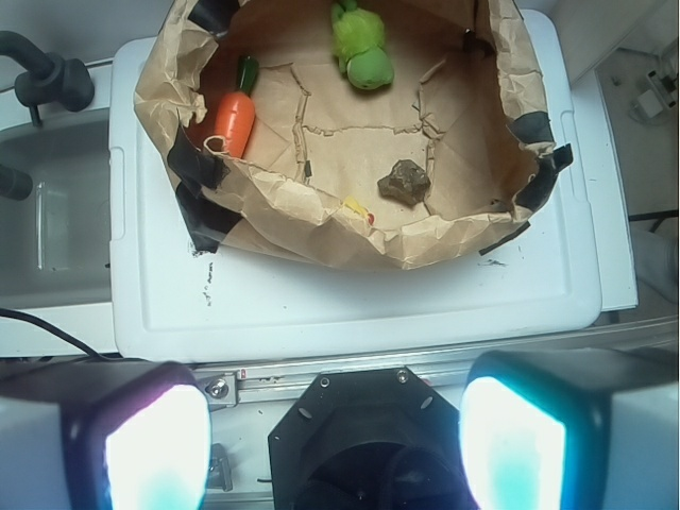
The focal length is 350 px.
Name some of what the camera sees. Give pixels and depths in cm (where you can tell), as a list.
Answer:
- metal rail (318, 372)
- black base mount (351, 436)
- rock (404, 180): 28.7 cm
- duck (359, 207)

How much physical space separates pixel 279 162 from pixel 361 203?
7.8 cm

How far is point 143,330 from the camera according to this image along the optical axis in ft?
0.971

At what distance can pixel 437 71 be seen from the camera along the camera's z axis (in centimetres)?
29.7

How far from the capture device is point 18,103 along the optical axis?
37.2 centimetres

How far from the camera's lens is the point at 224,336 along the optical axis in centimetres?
29.3

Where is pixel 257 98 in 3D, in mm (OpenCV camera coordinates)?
(-58, -143, 304)

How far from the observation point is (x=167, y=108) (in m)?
0.213

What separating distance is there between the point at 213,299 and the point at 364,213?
0.147 m

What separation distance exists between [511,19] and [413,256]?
0.152 metres

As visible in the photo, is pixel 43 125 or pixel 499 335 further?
pixel 43 125

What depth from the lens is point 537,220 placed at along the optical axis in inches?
11.57

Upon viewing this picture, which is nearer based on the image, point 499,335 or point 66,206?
point 499,335

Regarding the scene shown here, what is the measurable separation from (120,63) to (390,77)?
0.263 metres

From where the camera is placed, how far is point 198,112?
22.3 cm

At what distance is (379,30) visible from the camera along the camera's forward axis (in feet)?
0.888

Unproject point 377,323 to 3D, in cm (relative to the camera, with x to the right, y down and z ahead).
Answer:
(4.5, 5.2, 29.0)
